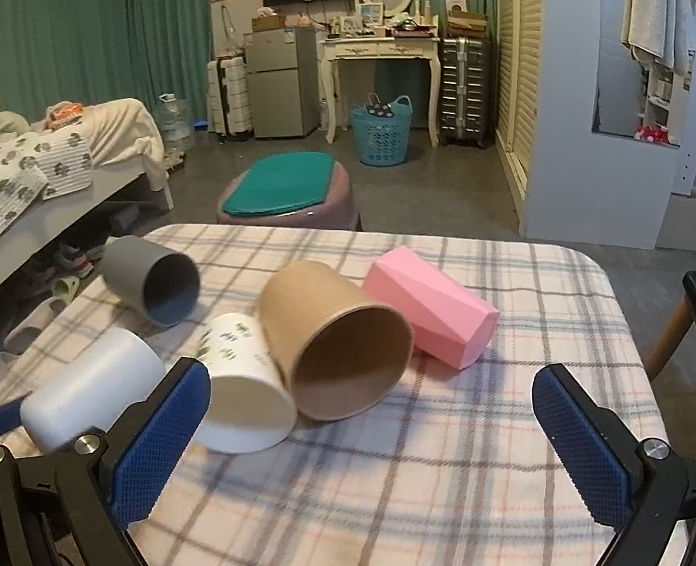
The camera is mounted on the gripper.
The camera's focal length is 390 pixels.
For this image, determine the depth of the spot at [233, 154]. [feet] Reply in plain English. From the viewpoint of this photo, the spot at [233, 154] is 8.1 feet away.
What's the front-to-back distance from the spot at [390, 284] to the spot at [689, 132], relative to the camera (feet)? Reply in plain English. The depth of the spot at [689, 132] exceeds that of the spot at [390, 284] by 2.1 feet.
Estimate how far the spot at [455, 38] lies from the spot at [73, 277] in the physical scene. [feet] Reply in plain English. In the real scene, the spot at [73, 277] and the spot at [455, 38] are separated by 7.7 feet, point to point.
Find the distance between the spot at [431, 100] and the camera. [feet] Reply in plain English. The camera depth at the spot at [431, 100] is 7.1 feet.
